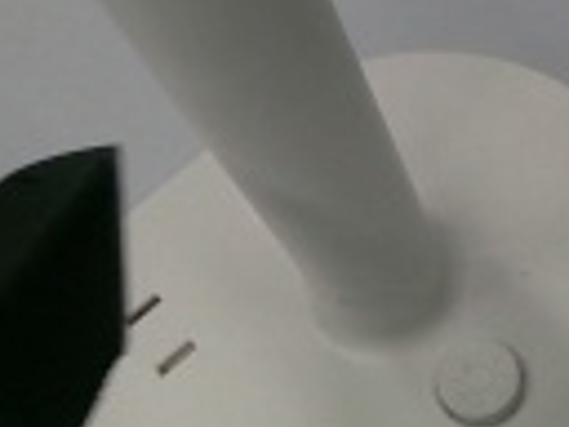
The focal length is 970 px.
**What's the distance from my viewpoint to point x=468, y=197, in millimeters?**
175 mm

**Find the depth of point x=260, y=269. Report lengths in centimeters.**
18 cm

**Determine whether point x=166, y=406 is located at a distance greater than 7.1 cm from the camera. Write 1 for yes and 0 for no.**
1

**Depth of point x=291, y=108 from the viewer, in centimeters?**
11 cm

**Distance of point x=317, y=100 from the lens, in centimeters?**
11 cm

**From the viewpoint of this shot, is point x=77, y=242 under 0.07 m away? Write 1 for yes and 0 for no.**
0

